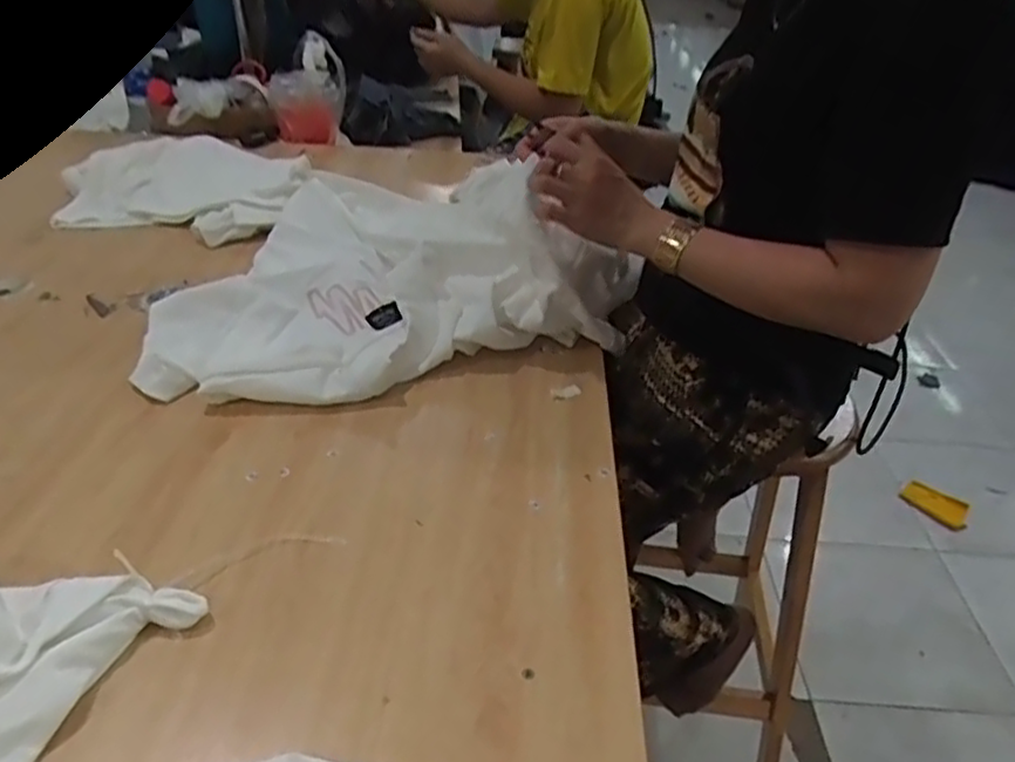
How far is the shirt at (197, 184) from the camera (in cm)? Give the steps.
Opposite edges: (62, 172), (288, 201)
Actual size ≈ 33.5 cm
Size in pixels = √((288 - 62)² + (201 - 172)²) = 228 px
Focal length ≈ 730 px
Distance from the camera = focal length × actual size / size in pixels = 730 × 33.5 / 228 = 107.3 cm
